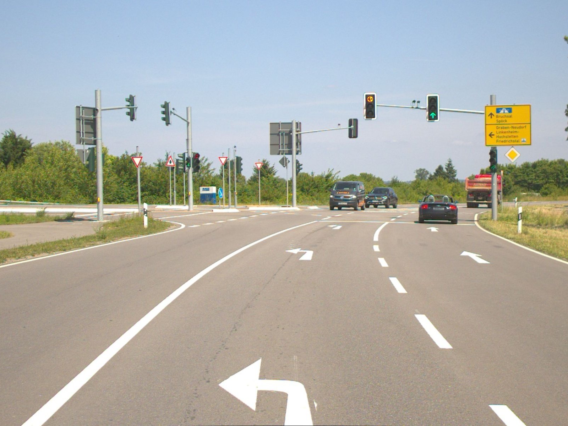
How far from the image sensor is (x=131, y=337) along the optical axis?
12.3 metres

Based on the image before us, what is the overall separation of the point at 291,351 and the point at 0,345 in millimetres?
2773

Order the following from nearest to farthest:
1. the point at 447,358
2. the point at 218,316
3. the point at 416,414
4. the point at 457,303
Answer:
1. the point at 416,414
2. the point at 447,358
3. the point at 218,316
4. the point at 457,303

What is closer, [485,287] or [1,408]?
[1,408]

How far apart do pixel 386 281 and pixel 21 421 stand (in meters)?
12.4

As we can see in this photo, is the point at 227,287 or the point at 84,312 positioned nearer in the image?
the point at 84,312

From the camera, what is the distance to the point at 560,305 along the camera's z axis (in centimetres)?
1620

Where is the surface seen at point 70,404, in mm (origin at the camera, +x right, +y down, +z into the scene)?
(-1494, 1333, 8517)

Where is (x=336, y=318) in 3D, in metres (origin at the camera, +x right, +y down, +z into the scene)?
(0.61, 1.22, 14.15)

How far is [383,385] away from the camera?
9449 mm

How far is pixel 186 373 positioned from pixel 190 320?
13.0 feet

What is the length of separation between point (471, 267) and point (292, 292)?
23.7ft

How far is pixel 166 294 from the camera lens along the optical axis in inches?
667

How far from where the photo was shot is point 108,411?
27.3 feet

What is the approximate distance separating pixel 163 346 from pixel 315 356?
1525 mm

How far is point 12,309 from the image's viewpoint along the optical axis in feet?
48.5

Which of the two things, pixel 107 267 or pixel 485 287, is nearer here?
pixel 485 287

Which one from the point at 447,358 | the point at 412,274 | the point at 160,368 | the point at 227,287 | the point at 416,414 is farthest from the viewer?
the point at 412,274

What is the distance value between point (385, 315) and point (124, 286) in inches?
199

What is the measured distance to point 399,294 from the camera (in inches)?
686

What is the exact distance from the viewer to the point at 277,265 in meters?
23.8

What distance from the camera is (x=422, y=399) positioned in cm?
885

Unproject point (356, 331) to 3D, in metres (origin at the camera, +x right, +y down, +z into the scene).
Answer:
(0.77, 1.25, 12.92)
